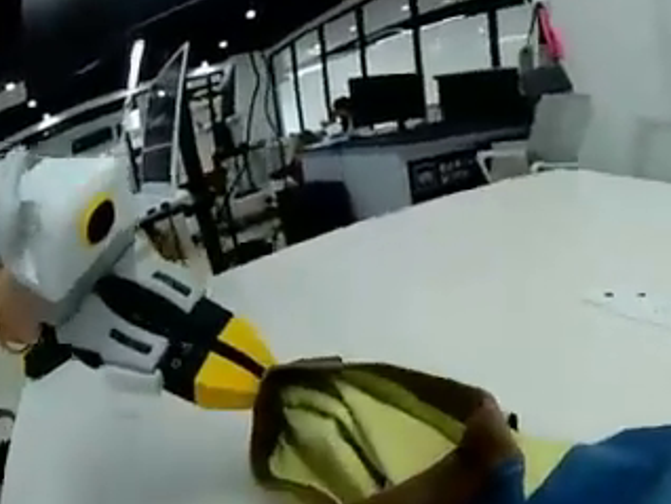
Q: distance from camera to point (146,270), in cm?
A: 25.0 centimeters
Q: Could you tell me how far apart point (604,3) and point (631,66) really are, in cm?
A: 42.4 centimeters
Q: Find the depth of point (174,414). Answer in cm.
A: 34.5 centimeters
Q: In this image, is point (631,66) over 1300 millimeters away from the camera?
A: yes
